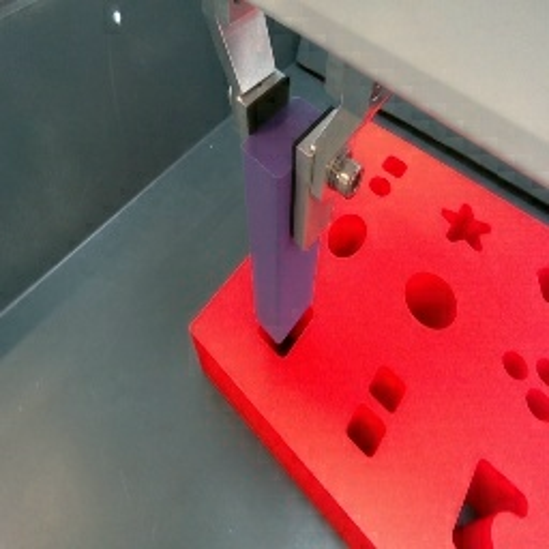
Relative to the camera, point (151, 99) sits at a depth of 334mm.
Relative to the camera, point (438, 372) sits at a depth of 207mm.
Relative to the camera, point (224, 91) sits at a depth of 395mm.
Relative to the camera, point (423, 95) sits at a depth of 67mm.
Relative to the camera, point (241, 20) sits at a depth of 116mm.
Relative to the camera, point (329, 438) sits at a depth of 191mm.
